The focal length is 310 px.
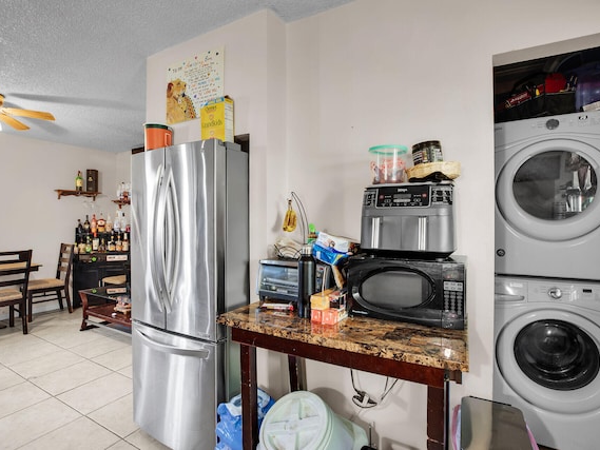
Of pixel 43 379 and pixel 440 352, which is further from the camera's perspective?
pixel 43 379

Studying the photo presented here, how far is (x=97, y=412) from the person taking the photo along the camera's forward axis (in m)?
2.29

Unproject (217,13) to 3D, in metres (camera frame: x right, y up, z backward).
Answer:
(-0.50, 1.31, -1.91)

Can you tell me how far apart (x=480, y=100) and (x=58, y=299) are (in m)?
6.07

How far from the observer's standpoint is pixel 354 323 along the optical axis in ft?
4.42

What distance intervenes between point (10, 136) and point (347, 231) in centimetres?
541

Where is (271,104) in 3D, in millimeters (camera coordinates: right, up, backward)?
(-174, 749, -1914)

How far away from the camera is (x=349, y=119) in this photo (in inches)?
73.2

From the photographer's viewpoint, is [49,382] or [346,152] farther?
[49,382]

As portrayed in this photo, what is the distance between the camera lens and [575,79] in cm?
178

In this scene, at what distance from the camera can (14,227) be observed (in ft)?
15.2

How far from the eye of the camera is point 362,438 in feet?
5.04

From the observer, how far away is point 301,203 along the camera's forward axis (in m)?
2.00

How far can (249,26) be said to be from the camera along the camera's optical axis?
1.95 metres

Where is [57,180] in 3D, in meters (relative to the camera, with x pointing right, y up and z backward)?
(-3.93, 0.72, -5.10)

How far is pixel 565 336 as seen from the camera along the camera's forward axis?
1.68 m

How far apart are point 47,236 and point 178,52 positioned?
4.39m

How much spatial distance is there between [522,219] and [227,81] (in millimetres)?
2010

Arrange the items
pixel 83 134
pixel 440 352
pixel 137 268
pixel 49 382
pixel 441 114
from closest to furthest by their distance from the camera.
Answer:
pixel 440 352
pixel 441 114
pixel 137 268
pixel 49 382
pixel 83 134

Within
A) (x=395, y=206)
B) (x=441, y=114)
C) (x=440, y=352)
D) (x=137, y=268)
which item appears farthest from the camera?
(x=137, y=268)

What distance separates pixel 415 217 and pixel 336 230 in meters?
0.64

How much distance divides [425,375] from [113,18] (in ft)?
8.41

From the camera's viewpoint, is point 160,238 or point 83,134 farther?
point 83,134
